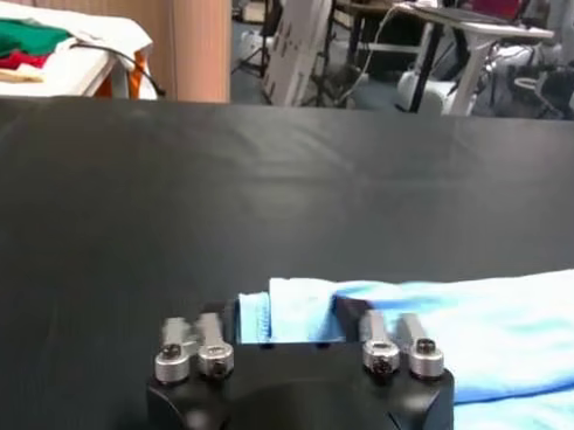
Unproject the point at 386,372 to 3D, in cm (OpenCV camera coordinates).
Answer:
(4.0, 6.3, 15.6)

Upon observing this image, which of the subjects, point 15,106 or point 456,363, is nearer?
point 456,363

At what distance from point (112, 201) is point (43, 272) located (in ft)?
0.277

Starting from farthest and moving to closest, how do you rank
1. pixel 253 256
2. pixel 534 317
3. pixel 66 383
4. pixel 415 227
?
pixel 415 227 > pixel 253 256 > pixel 534 317 > pixel 66 383

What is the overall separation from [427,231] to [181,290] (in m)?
0.204

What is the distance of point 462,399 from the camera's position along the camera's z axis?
22.2 centimetres

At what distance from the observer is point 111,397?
0.181 meters

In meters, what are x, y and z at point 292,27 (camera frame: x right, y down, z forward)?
(0.035, -1.209, 2.475)

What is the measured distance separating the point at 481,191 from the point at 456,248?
111mm

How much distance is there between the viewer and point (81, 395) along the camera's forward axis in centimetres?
18.0

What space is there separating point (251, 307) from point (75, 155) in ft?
0.842

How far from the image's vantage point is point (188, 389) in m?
0.142

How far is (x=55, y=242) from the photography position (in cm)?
26.1

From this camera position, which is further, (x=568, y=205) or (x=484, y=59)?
(x=484, y=59)

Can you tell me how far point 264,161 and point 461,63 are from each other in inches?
119.22

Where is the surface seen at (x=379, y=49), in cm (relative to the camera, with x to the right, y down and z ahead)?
(87.2, -156.9, 367.2)

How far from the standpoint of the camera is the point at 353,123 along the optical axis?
1.627 ft

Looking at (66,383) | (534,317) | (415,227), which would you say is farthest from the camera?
(415,227)

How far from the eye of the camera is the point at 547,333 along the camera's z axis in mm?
221

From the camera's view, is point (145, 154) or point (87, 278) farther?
point (145, 154)

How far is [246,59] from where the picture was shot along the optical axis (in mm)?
3415

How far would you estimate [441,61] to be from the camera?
9.936 feet

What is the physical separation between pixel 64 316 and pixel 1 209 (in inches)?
5.03
